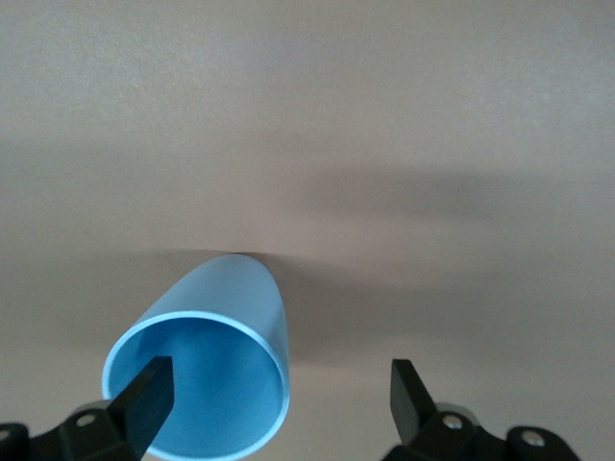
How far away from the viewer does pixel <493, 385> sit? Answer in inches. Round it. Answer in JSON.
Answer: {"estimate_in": 11}
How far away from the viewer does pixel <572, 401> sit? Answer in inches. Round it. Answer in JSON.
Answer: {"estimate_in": 11}
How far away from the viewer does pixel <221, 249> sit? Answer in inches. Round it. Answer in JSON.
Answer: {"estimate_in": 10}
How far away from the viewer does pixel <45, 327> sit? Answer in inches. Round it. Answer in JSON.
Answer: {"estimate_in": 10}
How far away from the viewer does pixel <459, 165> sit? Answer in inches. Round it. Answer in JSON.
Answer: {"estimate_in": 9}
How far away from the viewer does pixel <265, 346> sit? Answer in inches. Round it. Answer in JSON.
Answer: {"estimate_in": 6}
